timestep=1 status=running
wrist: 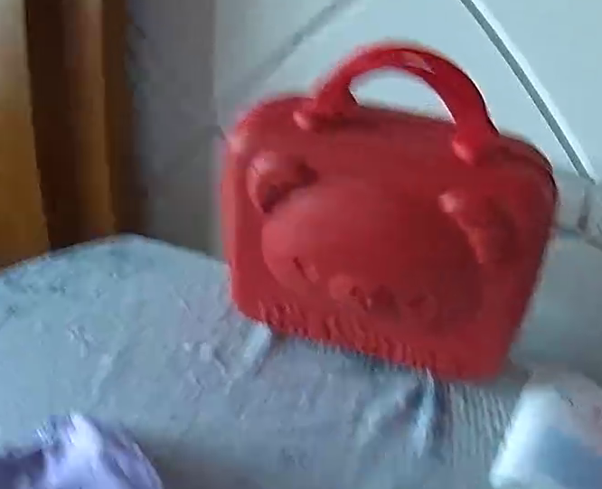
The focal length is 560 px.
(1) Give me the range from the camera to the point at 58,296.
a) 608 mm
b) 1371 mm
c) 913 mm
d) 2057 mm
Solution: a) 608 mm
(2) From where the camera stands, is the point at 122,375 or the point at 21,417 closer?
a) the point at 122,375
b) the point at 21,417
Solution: b) the point at 21,417
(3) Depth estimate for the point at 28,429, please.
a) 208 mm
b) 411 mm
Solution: b) 411 mm
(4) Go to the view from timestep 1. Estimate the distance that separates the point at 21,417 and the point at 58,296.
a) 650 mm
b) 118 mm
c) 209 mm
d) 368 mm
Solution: c) 209 mm
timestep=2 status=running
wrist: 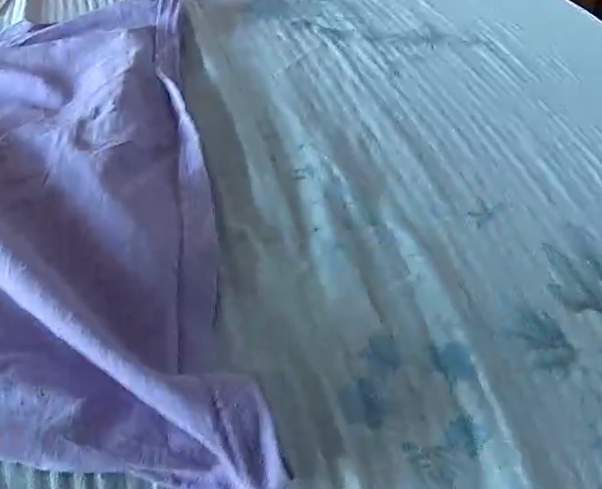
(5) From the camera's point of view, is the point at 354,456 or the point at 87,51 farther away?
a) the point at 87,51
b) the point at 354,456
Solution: a) the point at 87,51
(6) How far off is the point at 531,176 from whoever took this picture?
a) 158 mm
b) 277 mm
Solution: b) 277 mm
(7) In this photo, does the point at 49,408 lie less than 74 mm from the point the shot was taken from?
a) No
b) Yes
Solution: a) No
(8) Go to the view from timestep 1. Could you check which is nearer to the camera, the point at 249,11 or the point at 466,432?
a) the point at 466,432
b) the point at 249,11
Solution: a) the point at 466,432
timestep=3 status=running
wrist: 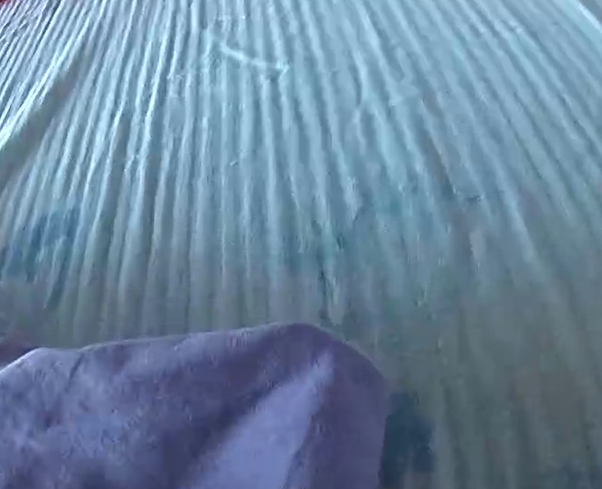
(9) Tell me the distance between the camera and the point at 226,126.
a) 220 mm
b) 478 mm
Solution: a) 220 mm
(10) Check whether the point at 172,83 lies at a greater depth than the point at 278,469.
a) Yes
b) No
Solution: a) Yes
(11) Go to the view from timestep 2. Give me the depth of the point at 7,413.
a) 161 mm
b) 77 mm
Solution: a) 161 mm
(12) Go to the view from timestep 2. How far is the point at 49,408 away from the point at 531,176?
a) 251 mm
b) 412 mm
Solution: a) 251 mm
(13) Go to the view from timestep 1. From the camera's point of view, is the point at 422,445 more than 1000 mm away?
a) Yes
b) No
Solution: b) No
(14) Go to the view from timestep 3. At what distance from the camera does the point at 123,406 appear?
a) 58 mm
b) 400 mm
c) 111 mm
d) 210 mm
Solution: c) 111 mm
